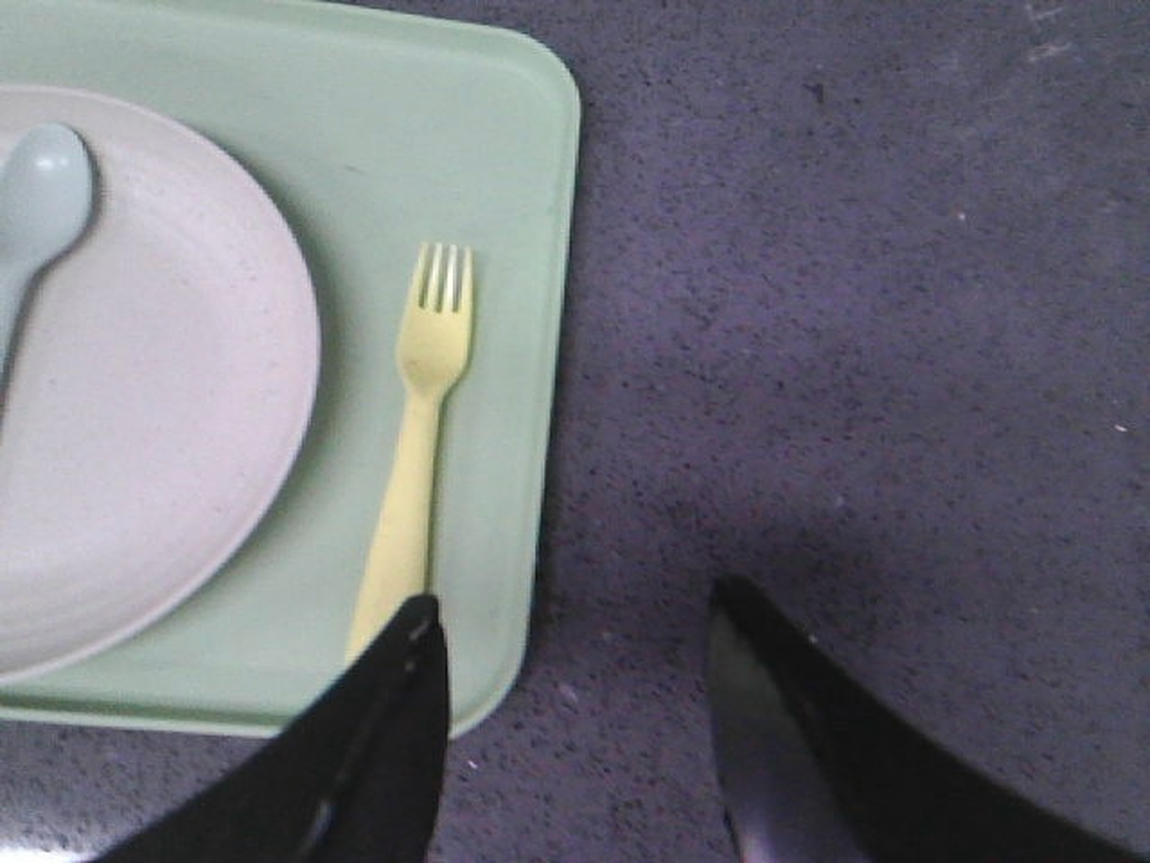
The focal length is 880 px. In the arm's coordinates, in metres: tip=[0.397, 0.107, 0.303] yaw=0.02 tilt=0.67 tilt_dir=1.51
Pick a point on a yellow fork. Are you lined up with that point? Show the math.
Yellow fork: at (433, 349)
Where the gripper would land, going straight down: (553, 678)
Gap right in the picture ~ -0.042 m
Gap up in the picture ~ 0.114 m
Picture right, in the arm's axes = (cos(yaw), sin(yaw)) = (cos(0.02), sin(0.02)) = (1.000, 0.020)
Picture up, in the arm's axes = (-sin(yaw), cos(yaw)) = (-0.020, 1.000)
Move = gap right * picture right + gap up * picture up = -0.042 * (1.000, 0.020) + 0.114 * (-0.020, 1.000) = (-0.044, 0.113) m
New position = tip + move = (0.397, 0.107) + (-0.044, 0.113) = (0.353, 0.220) m
Length of the move = sqrt((-0.044)**2 + 0.113**2) = 0.121 m
Lined up (within 0.02 m)? 0.121 >= 0.02, so no
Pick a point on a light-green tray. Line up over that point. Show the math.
Light-green tray: at (392, 133)
Where the gripper would land, going straight down: (553, 678)
Gap right in the picture ~ -0.060 m
Gap up in the picture ~ 0.202 m
Picture right, in the arm's axes = (cos(yaw), sin(yaw)) = (cos(0.02), sin(0.02)) = (1.000, 0.020)
Picture up, in the arm's axes = (-sin(yaw), cos(yaw)) = (-0.020, 1.000)
Move = gap right * picture right + gap up * picture up = -0.060 * (1.000, 0.020) + 0.202 * (-0.020, 1.000) = (-0.064, 0.201) m
New position = tip + move = (0.397, 0.107) + (-0.064, 0.201) = (0.333, 0.308) m
Length of the move = sqrt((-0.064)**2 + 0.201**2) = 0.211 m
Lined up already (within 0.02 m)? 0.211 >= 0.02, so no
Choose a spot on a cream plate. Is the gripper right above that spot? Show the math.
Cream plate: at (157, 409)
Where the gripper would land, going straight down: (553, 678)
Gap right in the picture ~ -0.134 m
Gap up in the picture ~ 0.091 m
Picture right, in the arm's axes = (cos(yaw), sin(yaw)) = (cos(0.02), sin(0.02)) = (1.000, 0.020)
Picture up, in the arm's axes = (-sin(yaw), cos(yaw)) = (-0.020, 1.000)
Move = gap right * picture right + gap up * picture up = -0.134 * (1.000, 0.020) + 0.091 * (-0.020, 1.000) = (-0.136, 0.088) m
New position = tip + move = (0.397, 0.107) + (-0.136, 0.088) = (0.261, 0.195) m
Length of the move = sqrt((-0.136)**2 + 0.088**2) = 0.162 m
Lined up (within 0.02 m)? 0.162 >= 0.02, so no
